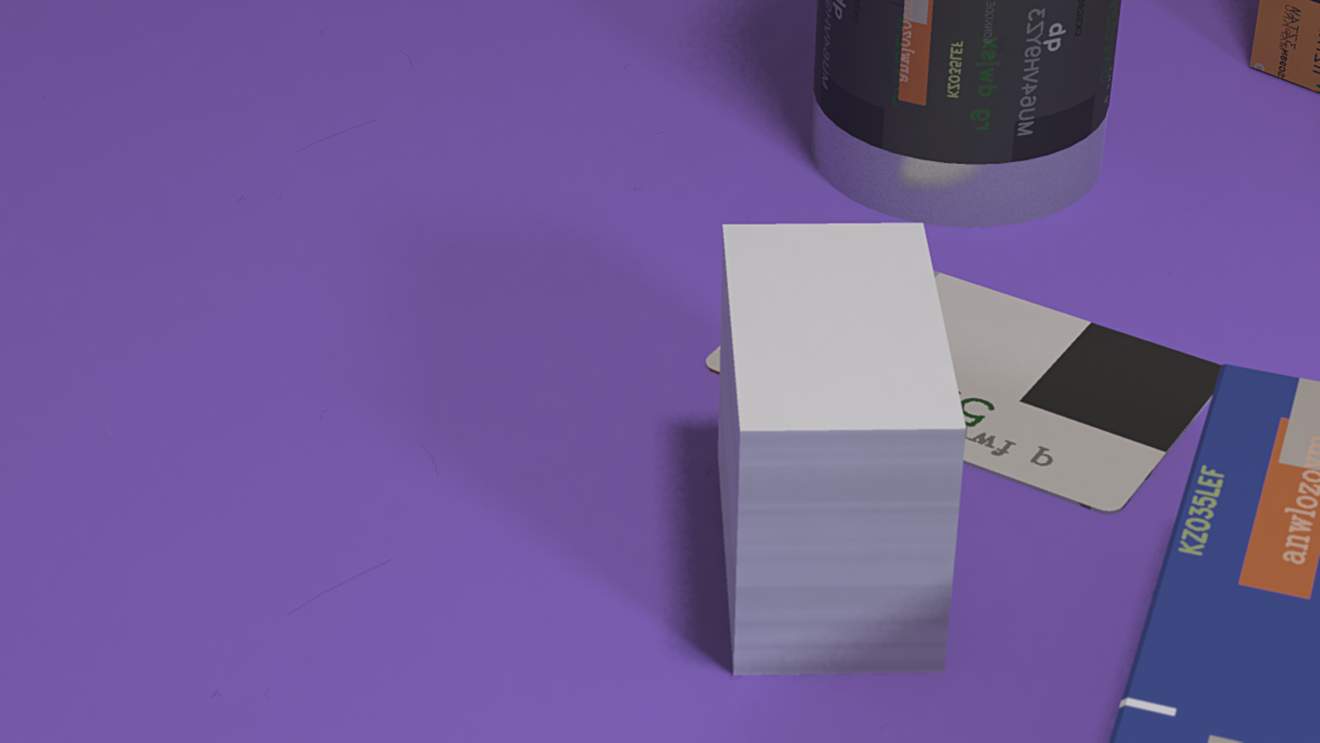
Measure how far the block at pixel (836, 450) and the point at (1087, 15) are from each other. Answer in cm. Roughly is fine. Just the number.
16
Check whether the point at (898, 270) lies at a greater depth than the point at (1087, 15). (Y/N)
N
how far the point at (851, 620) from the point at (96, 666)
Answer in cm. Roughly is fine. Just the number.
12
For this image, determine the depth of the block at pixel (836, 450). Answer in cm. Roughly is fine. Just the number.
39
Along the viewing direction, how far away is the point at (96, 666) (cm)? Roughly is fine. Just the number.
41
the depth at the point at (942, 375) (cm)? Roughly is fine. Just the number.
40
